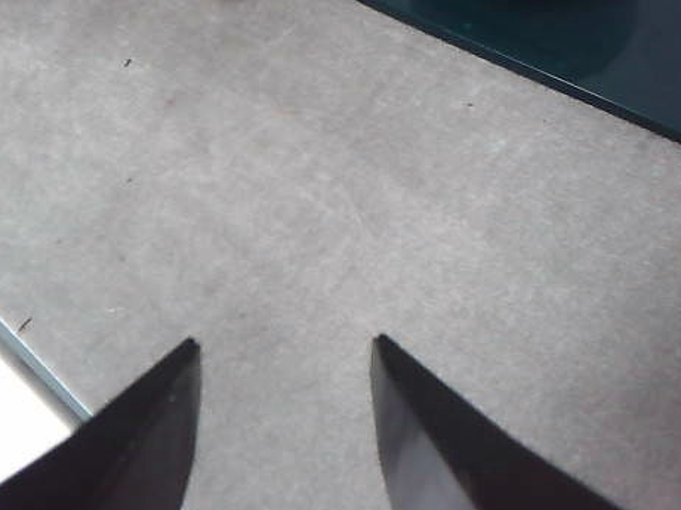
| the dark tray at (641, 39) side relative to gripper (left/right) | Right. |
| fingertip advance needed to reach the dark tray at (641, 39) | 8.1 in. |
